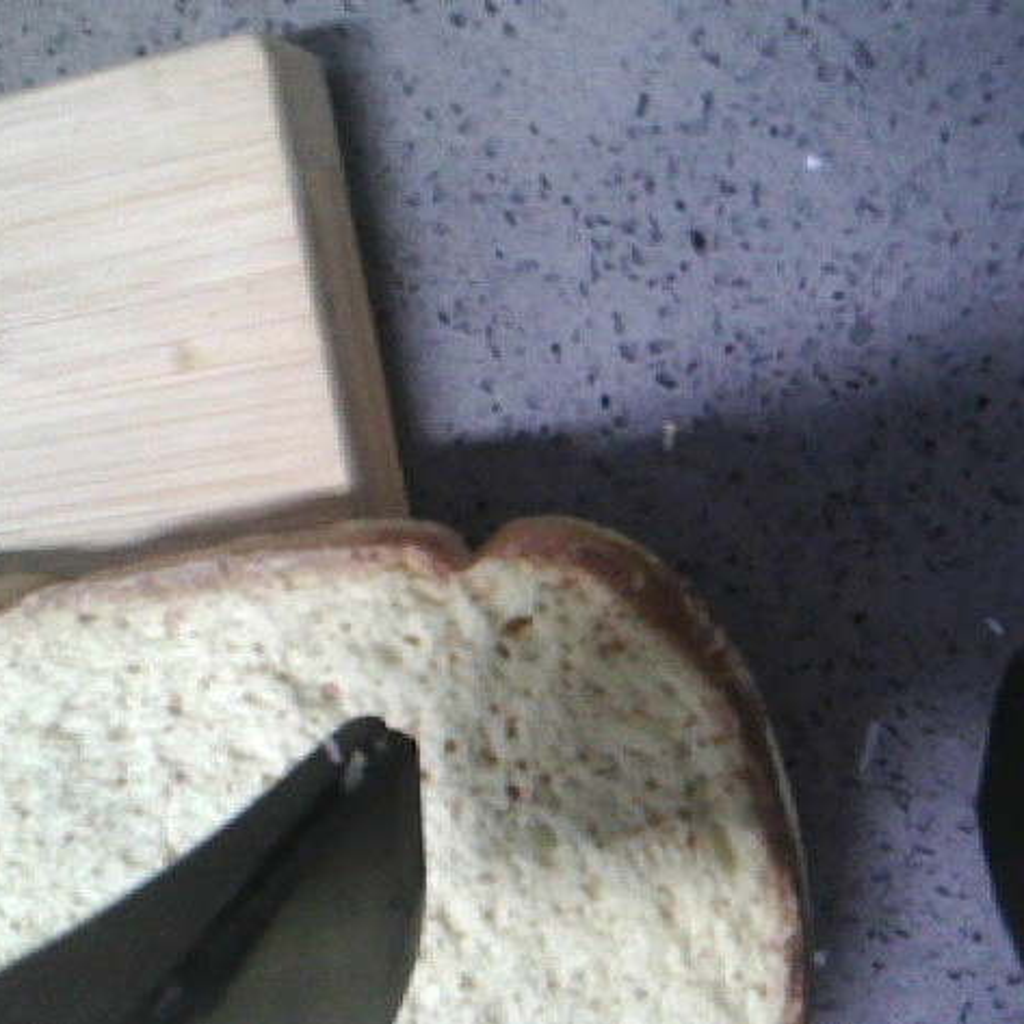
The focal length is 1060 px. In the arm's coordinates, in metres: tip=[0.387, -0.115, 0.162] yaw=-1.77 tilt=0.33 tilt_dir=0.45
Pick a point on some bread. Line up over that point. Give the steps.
Bread: at (620, 888)
Going straight down, the gripper lands at: (731, 726)
Error right in the picture ≈ -0.015 m
Error up in the picture ≈ -0.022 m
Picture right, in the arm's axes = (cos(yaw), sin(yaw)) = (cos(-1.77), sin(-1.77)) = (-0.198, -0.980)
Picture up, in the arm's axes = (-sin(yaw), cos(yaw)) = (0.980, -0.198)
Move = error right · picture right + error up · picture up = -0.015 · (-0.198, -0.980) + (-0.022) · (0.980, -0.198) = (-0.019, 0.019) m
Goal = tip + move = (0.387, -0.115) + (-0.019, 0.019) = (0.368, -0.096) m
Distance to move = √((-0.019)² + 0.019²) = 0.027 m
Lined up before moving (within 0.02 m)? 0.027 ≥ 0.02, so no
